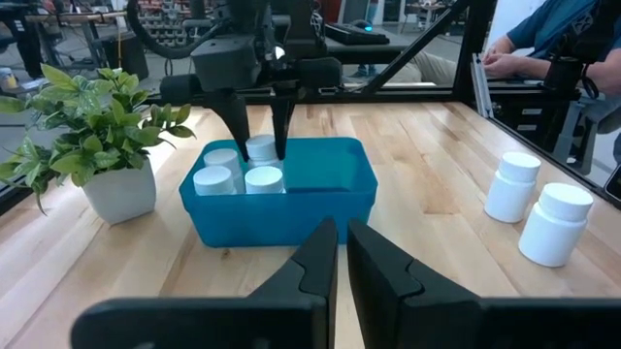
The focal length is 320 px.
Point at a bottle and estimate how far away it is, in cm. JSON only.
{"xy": [511, 189], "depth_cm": 33.6}
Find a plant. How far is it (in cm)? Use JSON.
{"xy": [109, 135], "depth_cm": 29.4}
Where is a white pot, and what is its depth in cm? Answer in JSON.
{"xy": [119, 190], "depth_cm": 33.2}
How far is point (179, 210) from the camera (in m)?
0.382
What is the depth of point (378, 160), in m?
0.495
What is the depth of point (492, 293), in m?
0.271
